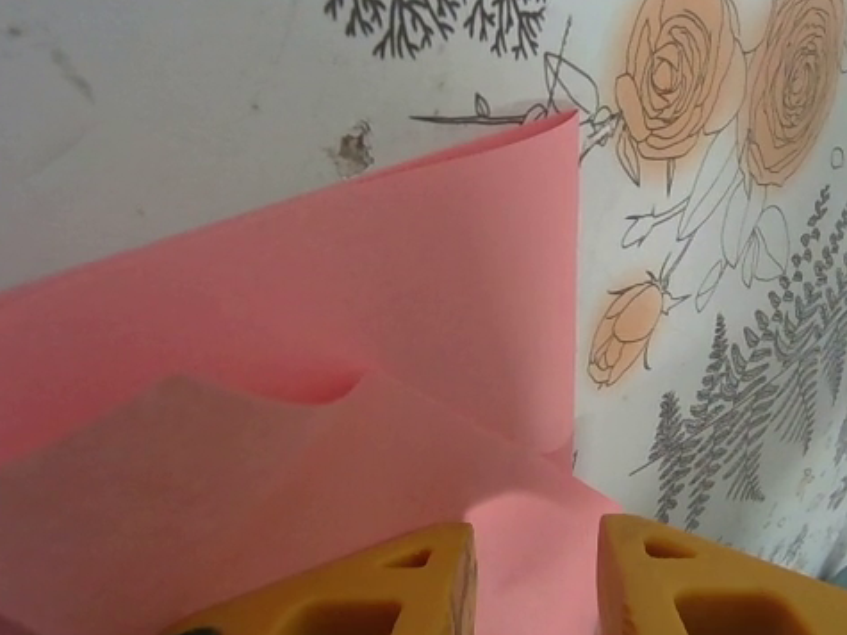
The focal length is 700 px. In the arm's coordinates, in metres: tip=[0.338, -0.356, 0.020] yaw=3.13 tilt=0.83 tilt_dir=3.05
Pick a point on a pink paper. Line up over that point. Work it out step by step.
Pink paper: pixel (202, 494)
Where the gripper would land: (493, 522)
Error right in the picture ≈ -0.034 m
Error up in the picture ≈ 0.031 m
Picture right, in the arm's axes = (cos(yaw), sin(yaw)) = (cos(3.13), sin(3.13)) = (-1.000, 0.012)
Picture up, in the arm's axes = (-sin(yaw), cos(yaw)) = (-0.012, -1.000)
Move = error right × picture right + error up × picture up = -0.034 × (-1.000, 0.012) + 0.031 × (-0.012, -1.000) = (0.034, -0.031) m
Goal = tip + move = (0.338, -0.356) + (0.034, -0.031) = (0.372, -0.387) m
Distance to move = √(0.034² + (-0.031)²) = 0.046 m
Lined up before moving (within 0.02 m)? 0.046 ≥ 0.02, so no
